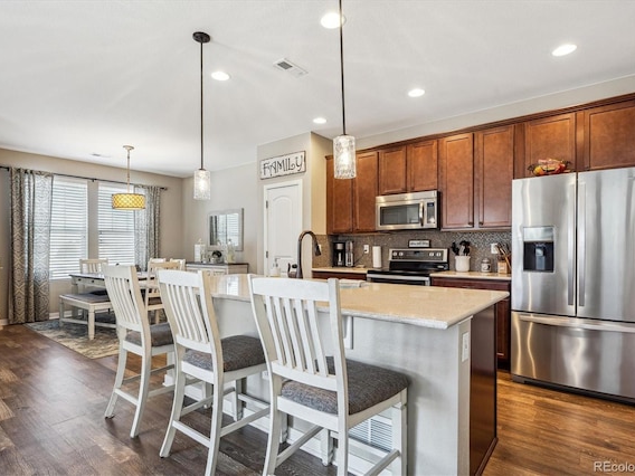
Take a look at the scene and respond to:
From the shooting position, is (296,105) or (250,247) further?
(250,247)

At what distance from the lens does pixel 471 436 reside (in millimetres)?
1803

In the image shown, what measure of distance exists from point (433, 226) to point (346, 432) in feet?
10.2

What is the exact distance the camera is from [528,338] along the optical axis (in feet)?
10.7

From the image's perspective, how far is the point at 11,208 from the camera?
5396 mm

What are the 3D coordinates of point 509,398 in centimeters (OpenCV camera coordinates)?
(150, 126, 298)

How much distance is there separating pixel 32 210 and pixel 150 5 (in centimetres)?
485

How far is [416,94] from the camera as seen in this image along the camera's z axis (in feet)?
12.0

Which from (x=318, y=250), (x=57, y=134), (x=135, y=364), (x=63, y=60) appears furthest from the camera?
(x=57, y=134)

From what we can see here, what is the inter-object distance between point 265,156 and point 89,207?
3.41 meters

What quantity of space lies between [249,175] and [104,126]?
2510 mm

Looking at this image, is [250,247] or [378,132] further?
[250,247]

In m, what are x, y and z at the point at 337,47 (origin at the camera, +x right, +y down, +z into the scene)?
(0.14, -1.40, 2.76)

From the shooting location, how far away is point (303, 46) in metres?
2.73

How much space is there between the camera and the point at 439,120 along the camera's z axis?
4.35 metres

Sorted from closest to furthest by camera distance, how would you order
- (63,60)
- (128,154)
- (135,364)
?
1. (63,60)
2. (135,364)
3. (128,154)

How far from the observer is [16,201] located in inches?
213

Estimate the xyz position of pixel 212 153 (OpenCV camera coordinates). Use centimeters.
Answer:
(-165, -133, 588)

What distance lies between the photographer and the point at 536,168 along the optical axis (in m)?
3.42

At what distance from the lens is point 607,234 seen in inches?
114

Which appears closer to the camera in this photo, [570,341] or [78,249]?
[570,341]

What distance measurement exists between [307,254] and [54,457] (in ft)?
10.6

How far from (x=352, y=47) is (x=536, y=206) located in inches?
79.1
